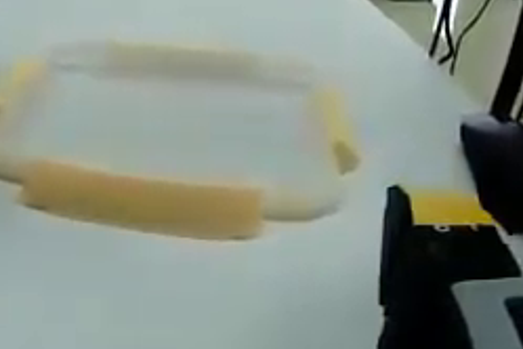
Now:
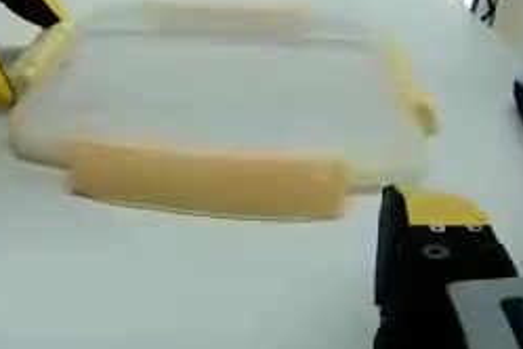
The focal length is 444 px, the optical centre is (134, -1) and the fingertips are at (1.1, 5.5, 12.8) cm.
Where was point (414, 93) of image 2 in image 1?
[337, 134]
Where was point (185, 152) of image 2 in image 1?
[138, 180]
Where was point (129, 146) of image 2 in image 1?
[82, 167]
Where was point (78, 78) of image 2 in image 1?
[42, 106]
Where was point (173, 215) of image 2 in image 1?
[117, 229]
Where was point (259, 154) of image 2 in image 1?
[202, 185]
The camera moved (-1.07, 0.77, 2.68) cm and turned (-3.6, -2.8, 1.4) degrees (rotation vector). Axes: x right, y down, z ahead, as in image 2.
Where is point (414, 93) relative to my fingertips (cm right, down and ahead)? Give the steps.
In image 1: (337, 134)
Lens distortion: too large to triangulate
Depth by eye ≈ 20.5 cm
Right of the camera ≈ 15.4 cm
Down from the camera ≈ 5.1 cm
Offset = (right, down, depth) − fingertips = (15.4, 5.1, 20.5) − (1.1, 5.5, 12.8) = (14.3, -0.4, 7.7) cm
If I closed now, would that point be between the fingertips? no
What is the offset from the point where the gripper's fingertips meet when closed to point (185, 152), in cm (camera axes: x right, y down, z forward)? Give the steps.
In image 1: (138, 180)
Lens distortion: too large to triangulate
Depth by eye ≈ 17.7 cm
Right of the camera ≈ 2.2 cm
Down from the camera ≈ 6.4 cm
Offset = (right, down, depth) − fingertips = (2.2, 6.4, 17.7) − (1.1, 5.5, 12.8) = (1.1, 0.9, 4.9) cm
If I closed now, would that point be between the fingertips? no
